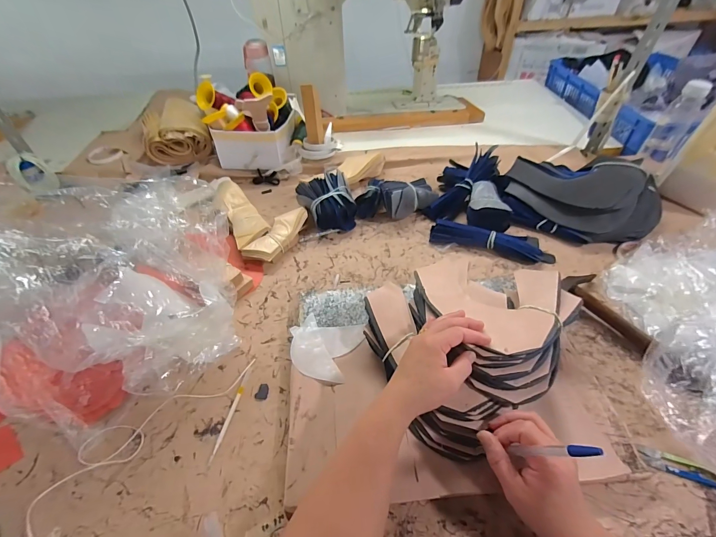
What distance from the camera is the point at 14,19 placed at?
43.09 inches

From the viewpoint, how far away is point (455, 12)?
202.0 centimetres

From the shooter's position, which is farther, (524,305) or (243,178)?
(243,178)

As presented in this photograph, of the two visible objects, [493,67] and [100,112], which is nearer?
[100,112]

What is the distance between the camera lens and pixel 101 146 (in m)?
0.878

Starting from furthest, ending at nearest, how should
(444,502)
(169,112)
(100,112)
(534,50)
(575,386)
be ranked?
(534,50) → (100,112) → (169,112) → (575,386) → (444,502)

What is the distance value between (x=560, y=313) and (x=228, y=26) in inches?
48.21

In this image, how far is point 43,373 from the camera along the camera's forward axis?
46.5cm

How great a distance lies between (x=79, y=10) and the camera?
1.250m

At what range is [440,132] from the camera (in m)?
0.958

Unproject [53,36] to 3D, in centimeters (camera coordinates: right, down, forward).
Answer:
(-108.5, -82.8, 117.9)

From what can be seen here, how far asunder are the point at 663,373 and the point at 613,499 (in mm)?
166

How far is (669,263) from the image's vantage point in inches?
22.04

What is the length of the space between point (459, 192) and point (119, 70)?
1469 millimetres

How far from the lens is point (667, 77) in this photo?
110.8cm

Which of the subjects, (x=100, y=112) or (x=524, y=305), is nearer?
(x=524, y=305)

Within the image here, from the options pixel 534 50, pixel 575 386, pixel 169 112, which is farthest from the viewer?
pixel 534 50

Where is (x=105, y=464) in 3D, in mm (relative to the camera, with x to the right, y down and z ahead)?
(-302, 234, 397)

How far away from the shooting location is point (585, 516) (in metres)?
0.296

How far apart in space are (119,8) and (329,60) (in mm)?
1118

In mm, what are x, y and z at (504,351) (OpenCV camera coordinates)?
(167, 95, 378)

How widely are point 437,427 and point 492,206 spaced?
41.8cm

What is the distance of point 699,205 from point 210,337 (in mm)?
938
